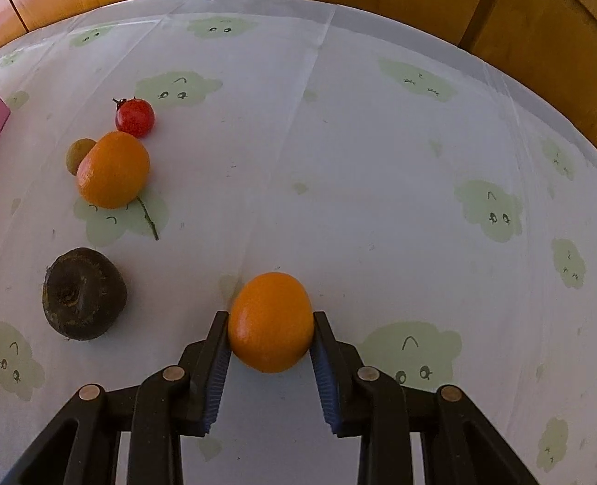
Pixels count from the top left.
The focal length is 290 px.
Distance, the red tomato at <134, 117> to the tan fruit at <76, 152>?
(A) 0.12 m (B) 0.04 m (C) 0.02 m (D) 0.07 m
B
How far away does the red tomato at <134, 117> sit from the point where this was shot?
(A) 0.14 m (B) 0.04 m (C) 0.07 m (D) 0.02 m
A
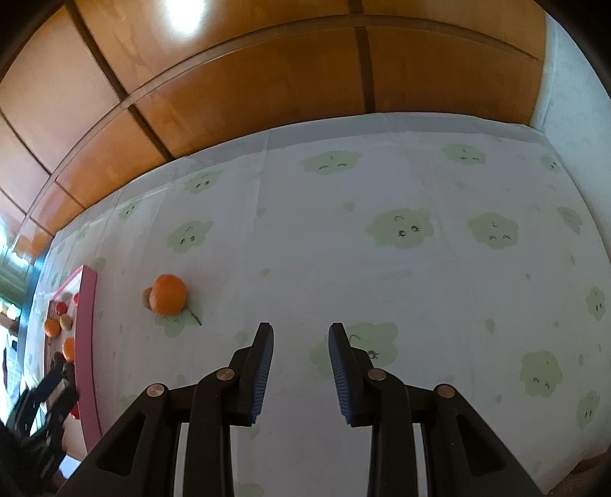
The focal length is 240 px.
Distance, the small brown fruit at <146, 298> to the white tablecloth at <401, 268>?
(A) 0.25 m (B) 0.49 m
A
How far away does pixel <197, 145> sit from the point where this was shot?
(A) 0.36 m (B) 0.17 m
A
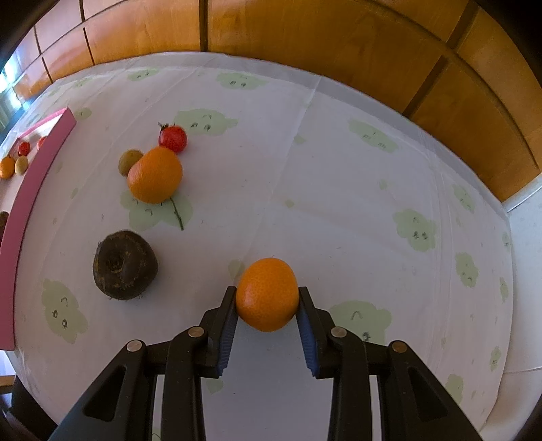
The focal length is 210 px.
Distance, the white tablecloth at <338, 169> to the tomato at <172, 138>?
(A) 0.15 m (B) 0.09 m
A
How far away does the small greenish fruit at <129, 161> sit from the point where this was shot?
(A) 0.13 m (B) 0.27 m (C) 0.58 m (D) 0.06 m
A
